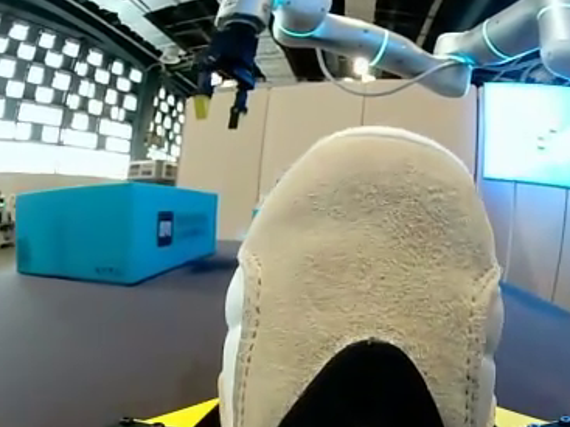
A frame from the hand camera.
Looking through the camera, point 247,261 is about 0.062 meters away.
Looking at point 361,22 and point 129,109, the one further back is point 129,109.
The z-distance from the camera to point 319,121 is 2.406 meters.
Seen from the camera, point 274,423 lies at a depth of 0.048 meters.
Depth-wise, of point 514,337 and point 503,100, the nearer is point 514,337.
